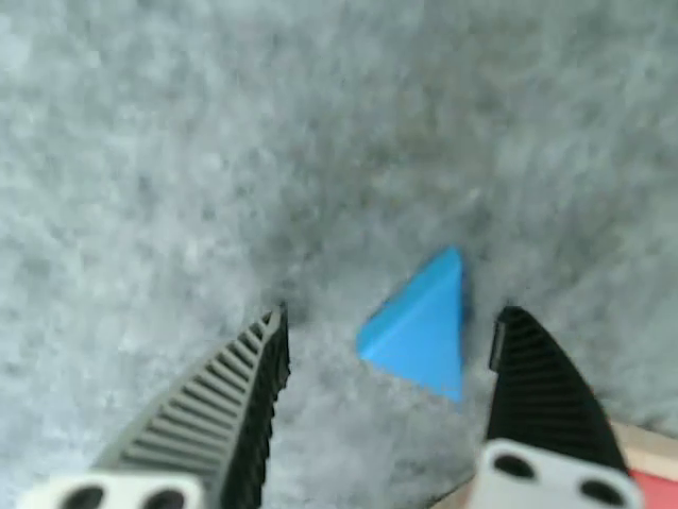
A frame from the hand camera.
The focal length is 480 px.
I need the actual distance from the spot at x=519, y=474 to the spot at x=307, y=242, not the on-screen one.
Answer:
2.5 inches
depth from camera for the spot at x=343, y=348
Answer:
5.2 inches
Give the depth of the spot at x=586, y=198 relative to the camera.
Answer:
4.0 inches
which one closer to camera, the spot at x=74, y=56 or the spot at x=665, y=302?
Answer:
The spot at x=74, y=56
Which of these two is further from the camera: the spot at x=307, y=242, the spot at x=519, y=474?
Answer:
The spot at x=307, y=242
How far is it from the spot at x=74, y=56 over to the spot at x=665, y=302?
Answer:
5.4 inches
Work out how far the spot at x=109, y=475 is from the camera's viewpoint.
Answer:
2.8 inches
